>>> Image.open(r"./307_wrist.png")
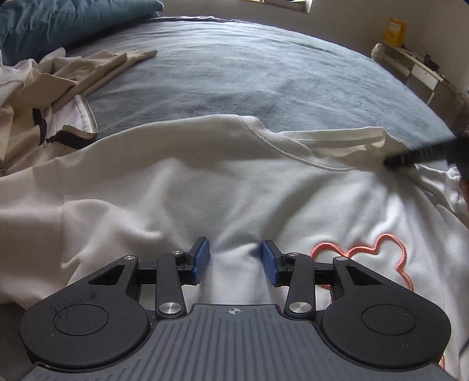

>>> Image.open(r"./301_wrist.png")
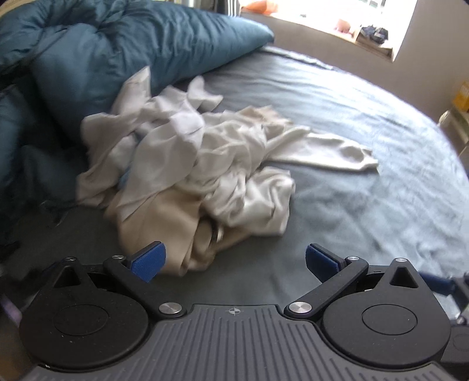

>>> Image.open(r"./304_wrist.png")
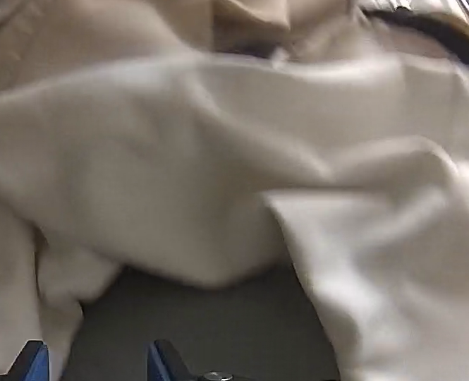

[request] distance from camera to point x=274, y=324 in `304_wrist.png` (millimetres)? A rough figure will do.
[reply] Roughly 224mm from the viewpoint.
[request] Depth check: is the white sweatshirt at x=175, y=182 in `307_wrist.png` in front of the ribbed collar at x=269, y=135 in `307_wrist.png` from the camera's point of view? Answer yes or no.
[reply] Yes
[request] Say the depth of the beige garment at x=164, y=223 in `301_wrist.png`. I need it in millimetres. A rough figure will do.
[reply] Roughly 354mm.
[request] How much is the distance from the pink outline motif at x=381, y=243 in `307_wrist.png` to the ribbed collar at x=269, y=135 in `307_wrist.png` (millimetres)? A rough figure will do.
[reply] It's about 152mm.
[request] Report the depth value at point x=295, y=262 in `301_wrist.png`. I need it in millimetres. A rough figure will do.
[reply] Roughly 410mm.
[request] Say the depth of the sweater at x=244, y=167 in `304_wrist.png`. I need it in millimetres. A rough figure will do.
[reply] It's about 222mm away.
